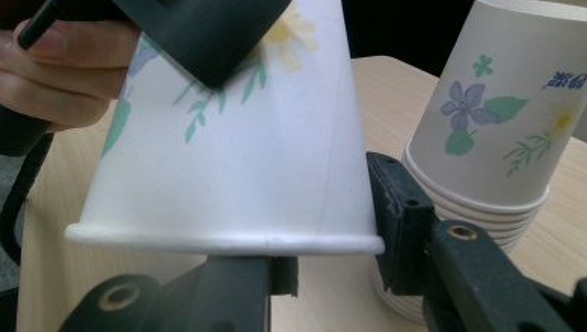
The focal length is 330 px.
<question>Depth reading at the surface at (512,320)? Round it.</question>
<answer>about 2 in</answer>
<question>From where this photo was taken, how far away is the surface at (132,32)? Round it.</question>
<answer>about 5 in</answer>
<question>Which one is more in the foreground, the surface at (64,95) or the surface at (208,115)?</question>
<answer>the surface at (208,115)</answer>
